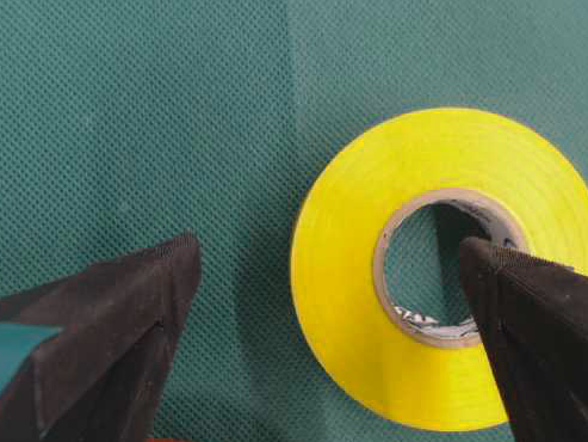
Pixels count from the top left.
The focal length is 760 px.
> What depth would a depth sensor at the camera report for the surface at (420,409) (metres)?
about 0.172 meters
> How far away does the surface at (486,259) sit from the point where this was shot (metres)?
about 0.150 meters
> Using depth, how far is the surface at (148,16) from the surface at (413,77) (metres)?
about 0.068 meters
